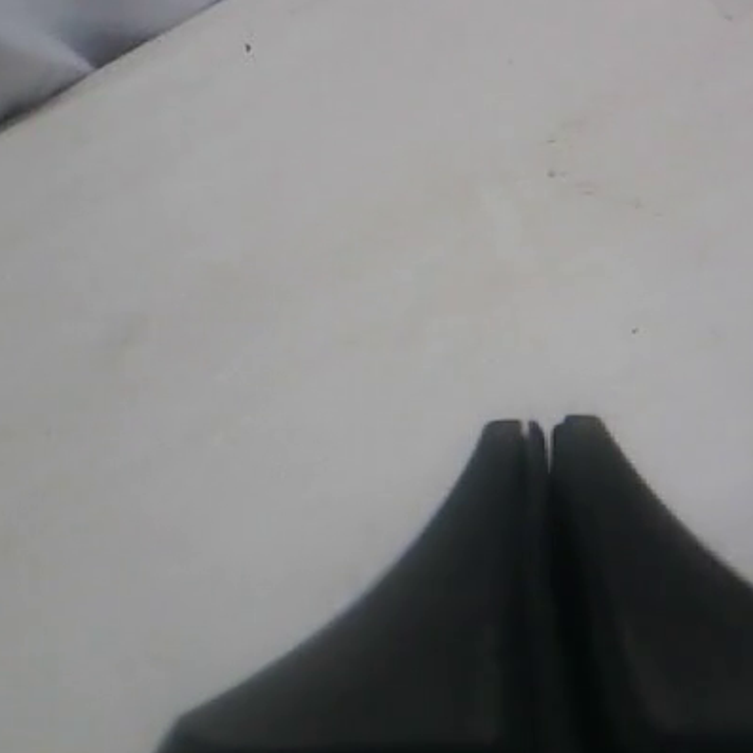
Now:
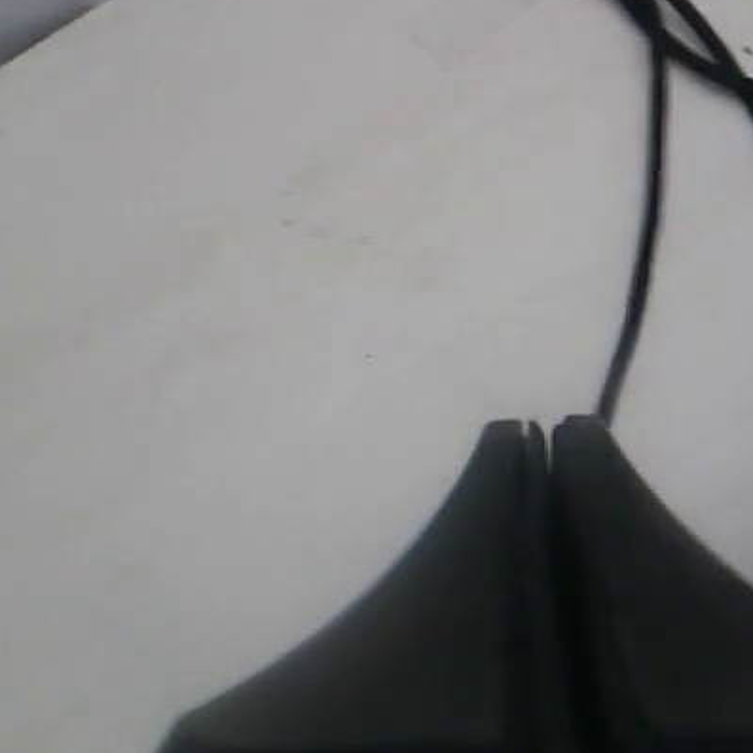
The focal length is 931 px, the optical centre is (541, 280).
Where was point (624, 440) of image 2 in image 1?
out of view
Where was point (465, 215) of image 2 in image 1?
[741, 182]
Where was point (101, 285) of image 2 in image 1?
[350, 212]
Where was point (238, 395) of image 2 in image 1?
[483, 344]
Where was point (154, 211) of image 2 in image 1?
[408, 142]
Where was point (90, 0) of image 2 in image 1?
out of view
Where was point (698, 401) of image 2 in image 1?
out of view
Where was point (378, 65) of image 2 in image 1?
[654, 9]
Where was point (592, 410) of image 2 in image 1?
out of view
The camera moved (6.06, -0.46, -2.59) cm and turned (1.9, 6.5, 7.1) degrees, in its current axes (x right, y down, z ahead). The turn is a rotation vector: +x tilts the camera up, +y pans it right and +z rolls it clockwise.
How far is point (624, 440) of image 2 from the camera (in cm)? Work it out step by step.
In image 1: out of view, so can't triangulate
Depth ≈ 33.9 cm
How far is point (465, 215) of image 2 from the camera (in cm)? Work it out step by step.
In image 1: (741, 182)
Lens distortion: small
Without the rotation = (741, 182) rotated by (-1.9, -6.5, -7.1) degrees = (621, 197)
Disparity in x = 621 − 465 = 156 px
Pixels from centre = 621 − 541 = 80 px
Depth = (focal length × move right − pixels from centre × move ahead) ÷ disparity = (931 × 6.06 − 80 × (-2.59)) ÷ 156 = (5641.86 − (-207.2)) ÷ 156 = 5849.06 ÷ 156 = 37.5 cm
